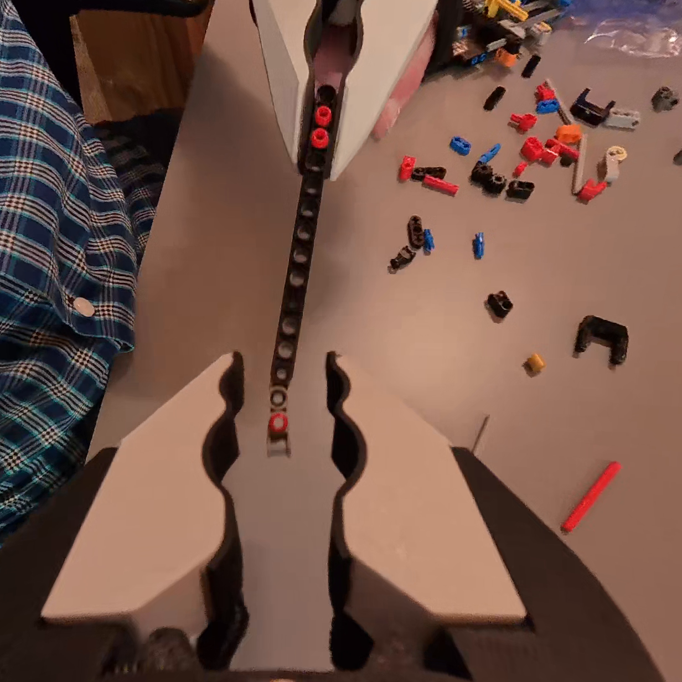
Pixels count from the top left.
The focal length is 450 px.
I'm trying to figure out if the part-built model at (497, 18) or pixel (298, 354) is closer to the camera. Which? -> Pixel (298, 354)
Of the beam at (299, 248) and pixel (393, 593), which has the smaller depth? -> Pixel (393, 593)
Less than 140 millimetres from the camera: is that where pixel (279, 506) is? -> No
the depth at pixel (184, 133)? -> Approximately 332 millimetres
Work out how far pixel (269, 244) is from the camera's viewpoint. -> Approximately 293 millimetres
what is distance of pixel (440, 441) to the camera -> Approximately 98 millimetres
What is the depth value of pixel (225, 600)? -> Approximately 68 millimetres
